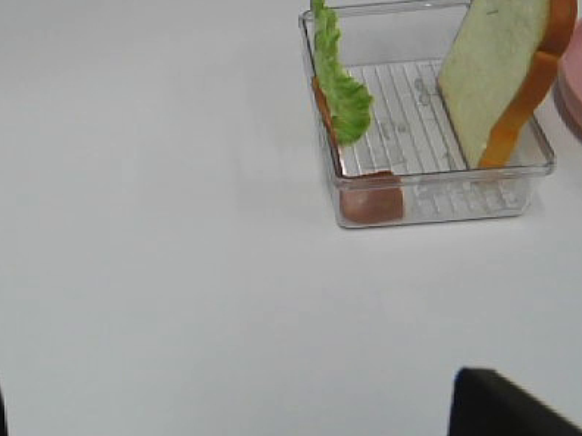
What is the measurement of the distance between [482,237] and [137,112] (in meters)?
0.270

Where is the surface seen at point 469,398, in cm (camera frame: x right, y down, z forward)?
(2.7, 2.8, 11.3)

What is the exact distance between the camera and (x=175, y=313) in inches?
17.00

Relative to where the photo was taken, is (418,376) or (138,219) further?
(138,219)

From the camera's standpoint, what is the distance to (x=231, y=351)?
1.361ft

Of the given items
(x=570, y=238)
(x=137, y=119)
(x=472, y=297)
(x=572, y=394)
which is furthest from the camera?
(x=137, y=119)

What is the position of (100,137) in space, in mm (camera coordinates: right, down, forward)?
(-143, -61, 537)

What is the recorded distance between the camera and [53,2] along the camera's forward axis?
0.661 meters

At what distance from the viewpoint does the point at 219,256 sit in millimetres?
462

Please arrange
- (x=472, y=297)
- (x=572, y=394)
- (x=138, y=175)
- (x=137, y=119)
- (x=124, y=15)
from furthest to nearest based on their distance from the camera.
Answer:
1. (x=124, y=15)
2. (x=137, y=119)
3. (x=138, y=175)
4. (x=472, y=297)
5. (x=572, y=394)

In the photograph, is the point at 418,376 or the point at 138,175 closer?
the point at 418,376

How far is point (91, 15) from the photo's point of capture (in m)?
0.646

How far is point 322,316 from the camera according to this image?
43.3 centimetres

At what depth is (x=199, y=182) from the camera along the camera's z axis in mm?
507

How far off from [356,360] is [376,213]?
0.104m

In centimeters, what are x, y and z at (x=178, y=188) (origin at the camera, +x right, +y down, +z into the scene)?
(-7.9, -2.1, 50.3)

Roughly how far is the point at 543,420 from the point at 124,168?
0.446 meters

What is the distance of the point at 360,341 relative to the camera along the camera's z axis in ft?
1.384

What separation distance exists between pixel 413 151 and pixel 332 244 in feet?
0.347

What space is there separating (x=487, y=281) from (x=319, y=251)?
0.102 metres

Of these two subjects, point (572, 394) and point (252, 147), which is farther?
point (252, 147)

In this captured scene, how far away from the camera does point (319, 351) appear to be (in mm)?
417

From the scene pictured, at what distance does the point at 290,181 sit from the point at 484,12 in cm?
16.9
